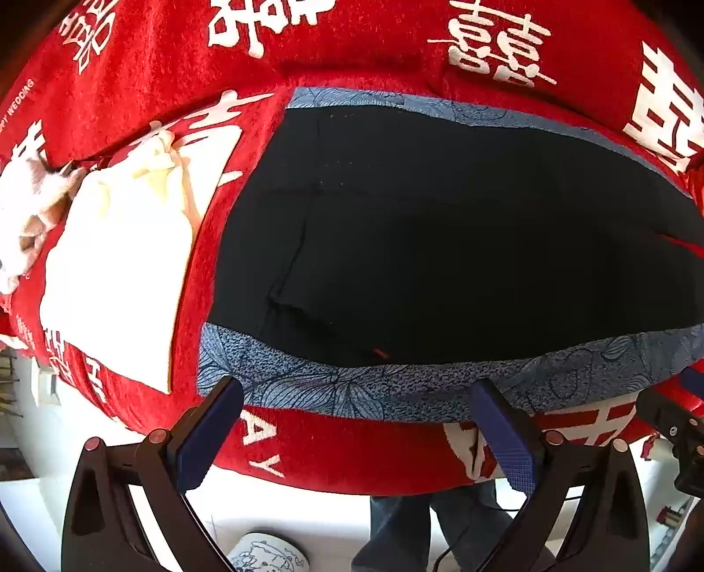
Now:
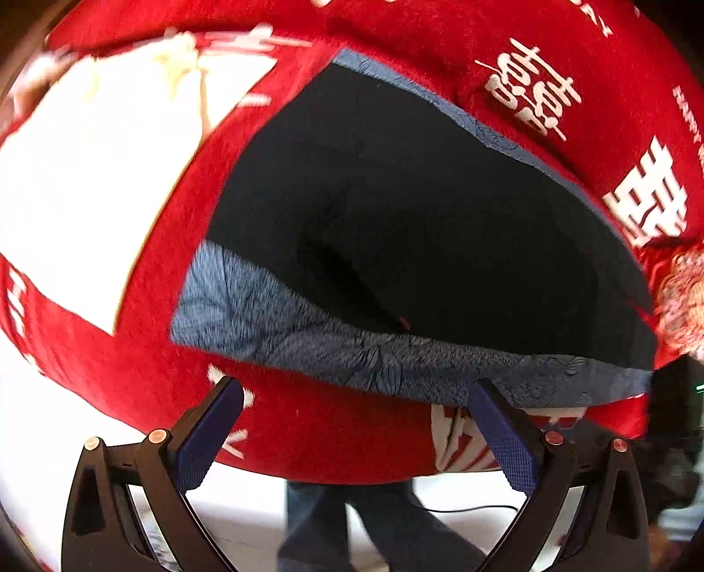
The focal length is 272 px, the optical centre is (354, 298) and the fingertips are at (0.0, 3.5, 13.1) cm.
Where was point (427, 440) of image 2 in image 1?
[449, 453]
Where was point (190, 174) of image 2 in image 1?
[194, 264]
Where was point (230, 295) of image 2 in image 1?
[228, 357]
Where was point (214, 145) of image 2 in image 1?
[206, 232]
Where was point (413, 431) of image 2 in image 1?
[431, 446]
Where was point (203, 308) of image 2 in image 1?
[213, 370]
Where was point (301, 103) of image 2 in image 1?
[265, 163]
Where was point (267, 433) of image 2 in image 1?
[294, 456]
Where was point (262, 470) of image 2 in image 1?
[303, 486]
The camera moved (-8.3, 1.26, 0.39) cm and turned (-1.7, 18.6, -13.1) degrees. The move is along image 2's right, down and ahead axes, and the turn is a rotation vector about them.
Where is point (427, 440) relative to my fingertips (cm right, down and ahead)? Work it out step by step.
In image 1: (449, 453)
Lens distortion: significant, but it mostly cancels in the depth
Corrected for the turn = (449, 453) rotated by (1.7, -18.6, 13.1) degrees = (323, 444)
Parallax in x = 323 - 427 = -104 px
Pixels from centre = 323 - 354 = -31 px
Depth = (focal length · move right - pixels from centre · move ahead) / parallax = (272 · (-8.3) - (-31) · 0.39) / (-104) = (-2257.6 - (-12.09)) / (-104) = -2245.51 / (-104) = 21.6 cm
Right of the camera ≈ 6.5 cm
Down from the camera ≈ 12.9 cm
Offset = (right, down, depth) - fingertips = (6.5, 12.9, 21.6) - (0.0, 3.5, 13.1) = (6.5, 9.4, 8.5) cm
Is that point where the fingertips would close? no
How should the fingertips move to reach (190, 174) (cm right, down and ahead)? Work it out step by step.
In image 1: (194, 264)
Lens distortion: significant, but it mostly cancels in the depth
Corrected for the turn = (194, 264) rotated by (1.7, -18.6, 13.1) degrees = (58, 185)
Parallax in x = 58 - 190 = -132 px
Pixels from centre = 58 - 354 = -296 px
Depth = (focal length · move right - pixels from centre · move ahead) / parallax = (272 · (-8.3) - (-296) · 0.39) / (-132) = (-2257.6 - (-115.44)) / (-132) = -2142.16 / (-132) = 16.2 cm
Right of the camera ≈ -12.4 cm
Down from the camera ≈ -9.4 cm
Offset = (right, down, depth) - fingertips = (-12.4, -9.4, 16.2) - (0.0, 3.5, 13.1) = (-12.4, -12.9, 3.1) cm
Is that point where the fingertips would close? no
